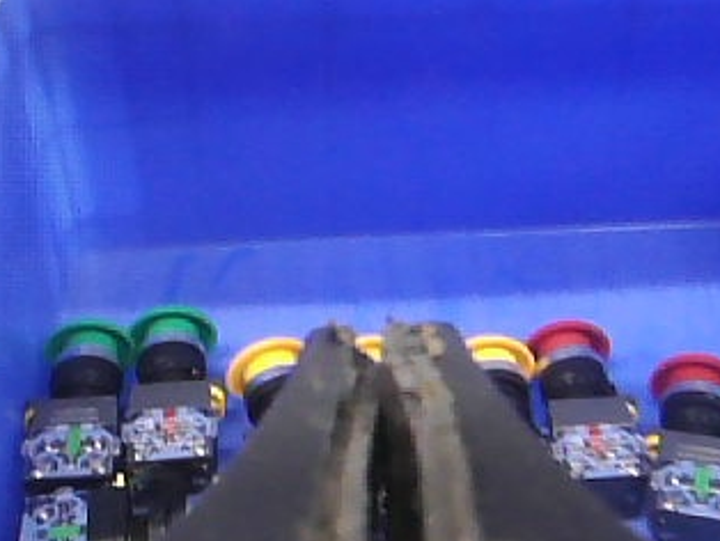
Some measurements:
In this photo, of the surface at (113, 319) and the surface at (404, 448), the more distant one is the surface at (113, 319).
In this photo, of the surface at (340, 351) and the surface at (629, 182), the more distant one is the surface at (629, 182).
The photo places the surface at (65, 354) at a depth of forty-seven centimetres.
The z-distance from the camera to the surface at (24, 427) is forty-six centimetres.
